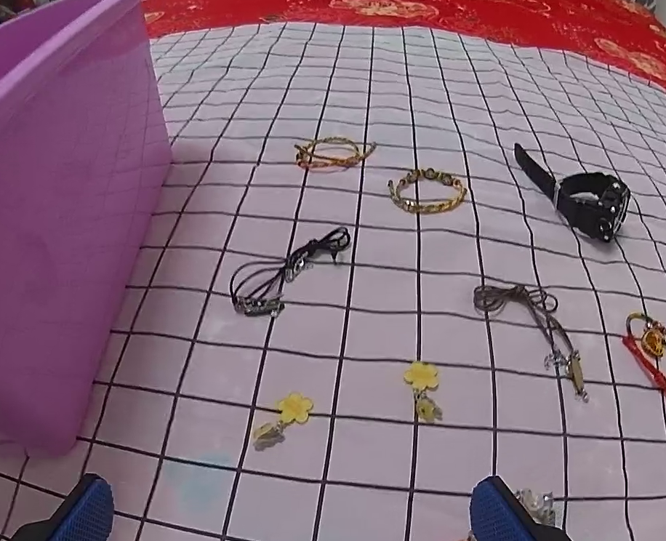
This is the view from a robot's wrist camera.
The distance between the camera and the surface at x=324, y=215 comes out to 13.8 in.
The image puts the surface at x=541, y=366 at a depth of 10.3 in.
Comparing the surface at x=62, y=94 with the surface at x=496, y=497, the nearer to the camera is the surface at x=496, y=497.
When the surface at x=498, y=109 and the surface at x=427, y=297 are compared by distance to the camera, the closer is the surface at x=427, y=297.
